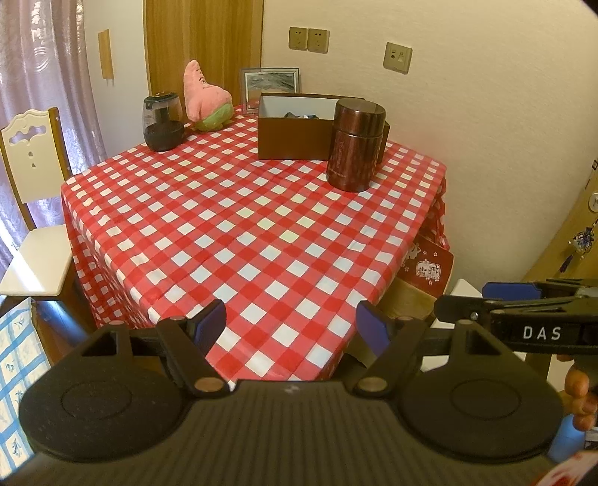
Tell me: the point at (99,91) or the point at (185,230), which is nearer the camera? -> point at (185,230)
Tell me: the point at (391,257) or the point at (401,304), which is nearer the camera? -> point at (391,257)
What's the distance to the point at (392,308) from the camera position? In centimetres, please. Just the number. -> 82.5
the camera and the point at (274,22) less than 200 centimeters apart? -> yes
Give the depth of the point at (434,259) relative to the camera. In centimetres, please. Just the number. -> 81.9
